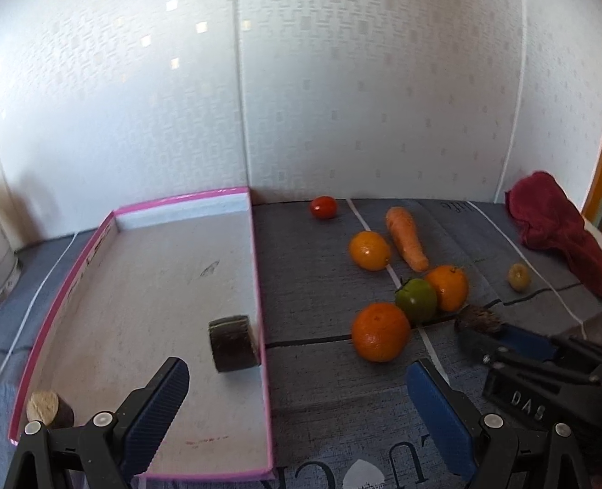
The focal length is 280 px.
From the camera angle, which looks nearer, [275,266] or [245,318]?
[245,318]

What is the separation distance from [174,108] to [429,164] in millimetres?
325

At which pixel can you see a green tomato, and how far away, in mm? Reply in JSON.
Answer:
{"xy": [416, 298], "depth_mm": 188}

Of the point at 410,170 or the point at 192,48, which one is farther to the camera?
the point at 410,170

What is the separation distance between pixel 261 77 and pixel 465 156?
0.952 ft

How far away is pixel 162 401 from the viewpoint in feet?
0.251

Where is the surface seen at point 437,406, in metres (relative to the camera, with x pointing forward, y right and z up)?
(0.074, 0.046, -0.052)

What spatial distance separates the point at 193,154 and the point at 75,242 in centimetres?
21.3

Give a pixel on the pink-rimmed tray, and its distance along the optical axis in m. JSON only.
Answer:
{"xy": [138, 289], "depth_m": 0.231}

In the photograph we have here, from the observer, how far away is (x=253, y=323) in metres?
0.198

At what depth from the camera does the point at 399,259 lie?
0.871ft

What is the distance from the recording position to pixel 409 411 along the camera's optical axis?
143 mm

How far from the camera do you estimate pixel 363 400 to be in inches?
5.92

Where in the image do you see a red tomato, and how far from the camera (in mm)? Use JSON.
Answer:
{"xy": [324, 207], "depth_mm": 314}

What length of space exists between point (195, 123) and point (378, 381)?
1.010 feet

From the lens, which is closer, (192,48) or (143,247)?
(192,48)

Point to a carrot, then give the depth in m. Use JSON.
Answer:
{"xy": [405, 238], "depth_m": 0.259}

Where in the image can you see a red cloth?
(561, 234)

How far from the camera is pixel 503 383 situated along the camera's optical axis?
9.4 cm

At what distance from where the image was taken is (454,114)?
30.6 cm

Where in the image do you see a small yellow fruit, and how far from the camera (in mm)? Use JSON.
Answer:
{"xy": [519, 276], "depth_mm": 217}

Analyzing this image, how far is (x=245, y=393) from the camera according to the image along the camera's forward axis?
0.155 meters

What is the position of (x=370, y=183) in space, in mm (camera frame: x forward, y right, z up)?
(358, 91, 81)
